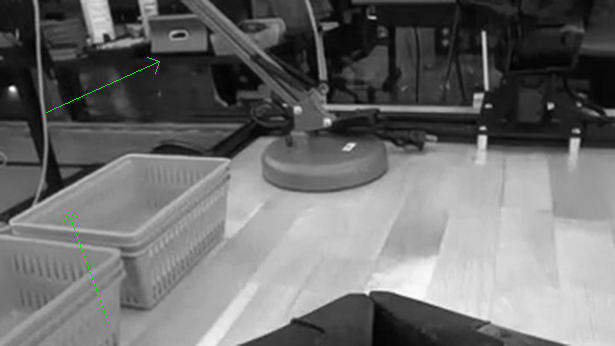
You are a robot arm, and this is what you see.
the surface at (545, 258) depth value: 45.3 centimeters
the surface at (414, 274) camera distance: 44.4 centimeters
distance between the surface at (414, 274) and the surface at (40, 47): 226.6 centimeters
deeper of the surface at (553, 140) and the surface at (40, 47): the surface at (40, 47)
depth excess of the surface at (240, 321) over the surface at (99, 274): 5.5 centimeters
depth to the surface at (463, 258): 46.3 centimeters
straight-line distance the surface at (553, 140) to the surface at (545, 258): 29.1 centimeters
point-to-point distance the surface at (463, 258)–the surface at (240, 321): 19.3 centimeters
